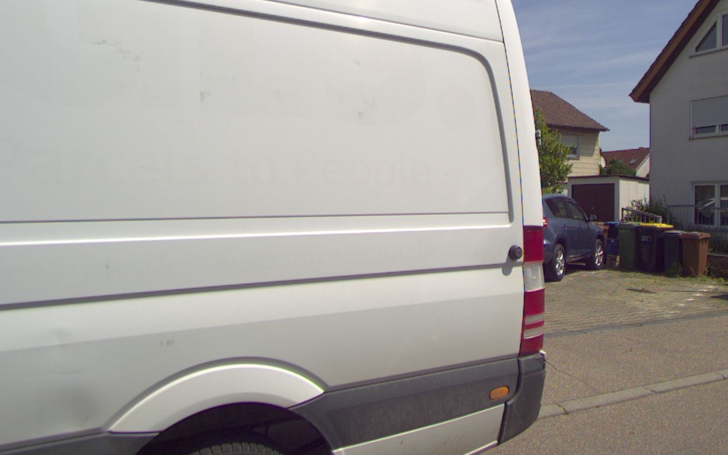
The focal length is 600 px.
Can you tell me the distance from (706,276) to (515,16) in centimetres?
1089

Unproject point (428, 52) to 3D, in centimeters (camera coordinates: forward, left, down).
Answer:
(252, -28, -72)

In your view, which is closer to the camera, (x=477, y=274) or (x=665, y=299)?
(x=477, y=274)

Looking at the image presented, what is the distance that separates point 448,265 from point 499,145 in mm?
576

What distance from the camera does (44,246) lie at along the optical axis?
188cm

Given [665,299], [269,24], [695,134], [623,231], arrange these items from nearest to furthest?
[269,24] → [665,299] → [623,231] → [695,134]

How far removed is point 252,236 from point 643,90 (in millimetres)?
22462

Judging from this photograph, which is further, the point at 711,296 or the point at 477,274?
the point at 711,296

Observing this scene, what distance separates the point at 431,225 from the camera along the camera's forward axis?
2.49 metres

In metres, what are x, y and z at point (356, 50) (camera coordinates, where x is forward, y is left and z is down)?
(2.37, 0.02, -0.67)

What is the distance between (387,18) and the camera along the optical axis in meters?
2.44

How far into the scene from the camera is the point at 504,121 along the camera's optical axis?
269 cm

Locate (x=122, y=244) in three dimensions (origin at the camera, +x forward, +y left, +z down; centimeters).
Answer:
(197, 75, 5)

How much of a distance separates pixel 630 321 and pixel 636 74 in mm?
16550

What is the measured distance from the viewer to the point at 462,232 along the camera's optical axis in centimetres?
255

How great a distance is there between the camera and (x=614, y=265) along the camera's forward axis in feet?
43.2

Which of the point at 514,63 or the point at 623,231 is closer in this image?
the point at 514,63

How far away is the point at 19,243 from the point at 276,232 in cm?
76

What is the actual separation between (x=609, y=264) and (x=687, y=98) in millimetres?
9911

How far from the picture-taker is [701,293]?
9.45m

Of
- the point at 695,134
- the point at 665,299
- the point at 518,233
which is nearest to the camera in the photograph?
the point at 518,233

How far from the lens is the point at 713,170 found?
1889 centimetres

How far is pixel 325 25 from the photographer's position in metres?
2.32
